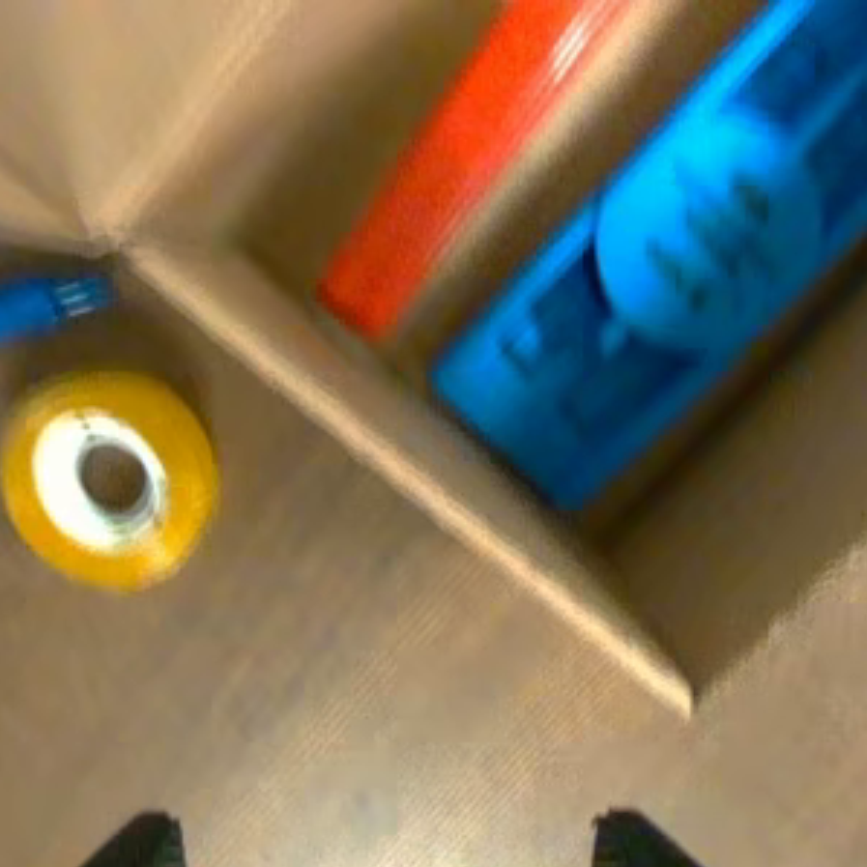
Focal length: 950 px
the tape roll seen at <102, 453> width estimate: 2.3 inches.
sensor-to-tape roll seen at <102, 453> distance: 10.5 inches.
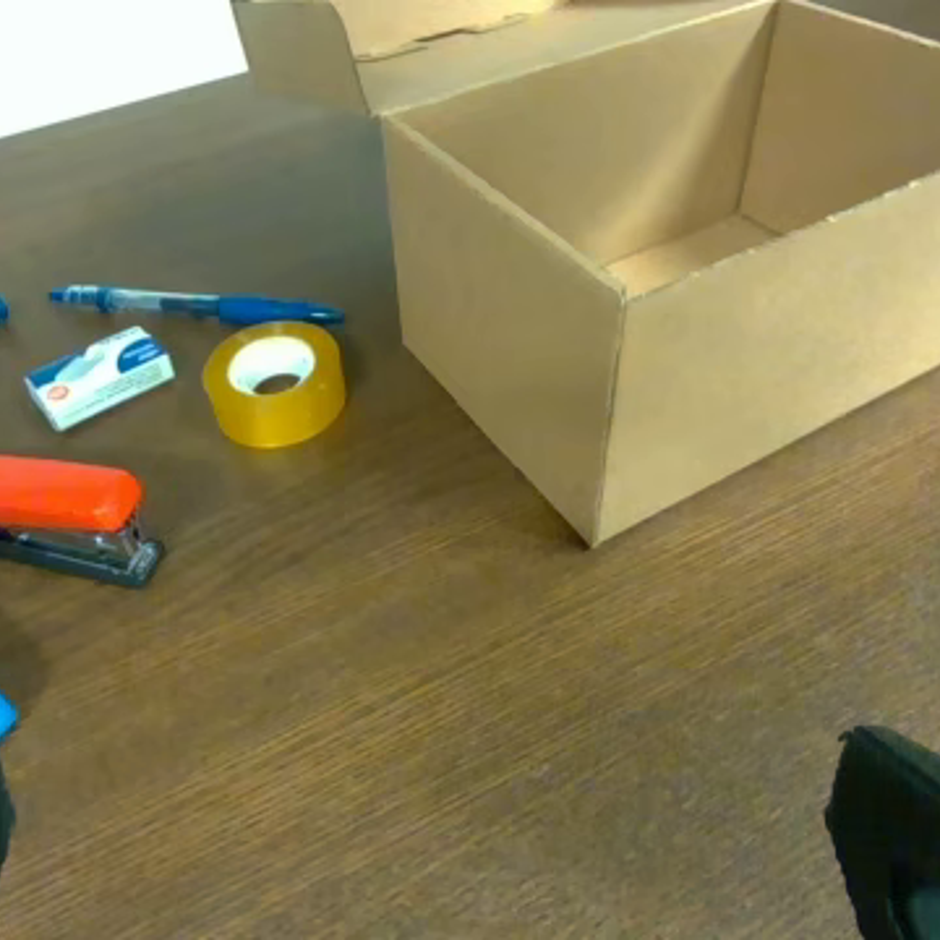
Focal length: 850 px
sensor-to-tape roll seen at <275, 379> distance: 13.0 inches.
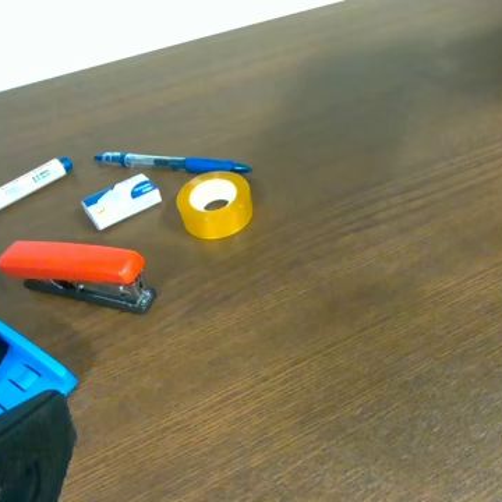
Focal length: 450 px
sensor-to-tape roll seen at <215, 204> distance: 12.9 inches.
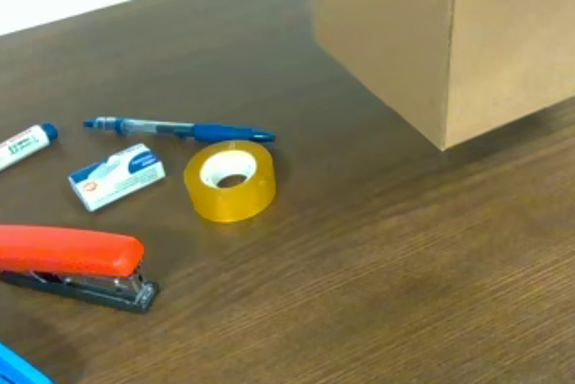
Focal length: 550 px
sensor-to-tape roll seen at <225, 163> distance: 13.2 inches.
